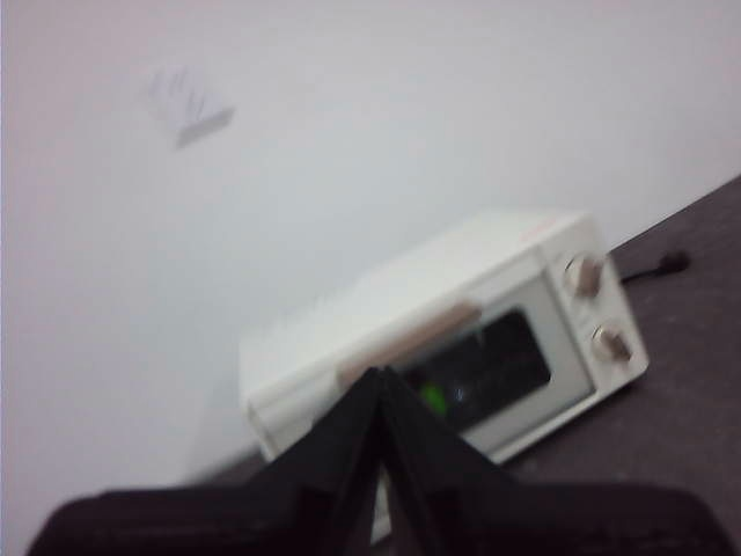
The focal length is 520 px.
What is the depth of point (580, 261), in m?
0.485
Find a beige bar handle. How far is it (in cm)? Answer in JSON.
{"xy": [400, 346], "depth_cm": 42.9}
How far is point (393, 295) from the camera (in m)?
0.517
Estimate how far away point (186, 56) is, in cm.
70.4
